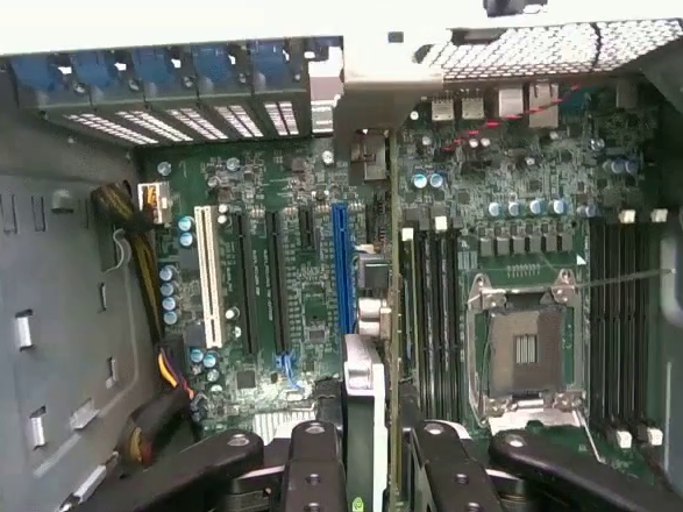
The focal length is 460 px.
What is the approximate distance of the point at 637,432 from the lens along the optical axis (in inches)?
11.64

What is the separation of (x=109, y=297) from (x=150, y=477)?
0.175m

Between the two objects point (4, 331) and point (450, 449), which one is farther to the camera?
point (4, 331)

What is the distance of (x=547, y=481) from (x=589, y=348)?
0.243 metres

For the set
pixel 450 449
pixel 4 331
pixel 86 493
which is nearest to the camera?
pixel 450 449

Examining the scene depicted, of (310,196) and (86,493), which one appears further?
(310,196)

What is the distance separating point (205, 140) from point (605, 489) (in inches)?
9.76

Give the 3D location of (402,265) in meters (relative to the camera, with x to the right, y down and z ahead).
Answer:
(0.038, 0.006, 0.285)

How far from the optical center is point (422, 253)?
0.284 metres

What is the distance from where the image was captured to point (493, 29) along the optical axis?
138mm

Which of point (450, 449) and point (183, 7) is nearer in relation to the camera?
point (450, 449)

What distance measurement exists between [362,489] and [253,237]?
0.188 meters

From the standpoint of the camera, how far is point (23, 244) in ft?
0.557

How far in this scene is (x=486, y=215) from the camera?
0.289m

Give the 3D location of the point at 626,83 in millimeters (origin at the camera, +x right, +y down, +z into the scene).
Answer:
(163, -99, 260)

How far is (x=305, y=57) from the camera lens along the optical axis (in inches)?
6.75

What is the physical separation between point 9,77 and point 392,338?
0.168 m

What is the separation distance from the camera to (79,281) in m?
0.208

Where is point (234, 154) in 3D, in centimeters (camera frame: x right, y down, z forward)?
(-6.6, -6.3, 28.1)

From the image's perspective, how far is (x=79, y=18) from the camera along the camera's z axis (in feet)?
0.423

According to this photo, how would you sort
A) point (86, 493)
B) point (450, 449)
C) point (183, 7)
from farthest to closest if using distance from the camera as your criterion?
point (86, 493) → point (183, 7) → point (450, 449)

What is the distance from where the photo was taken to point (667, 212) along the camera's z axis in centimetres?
28.6

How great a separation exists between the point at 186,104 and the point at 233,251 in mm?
117
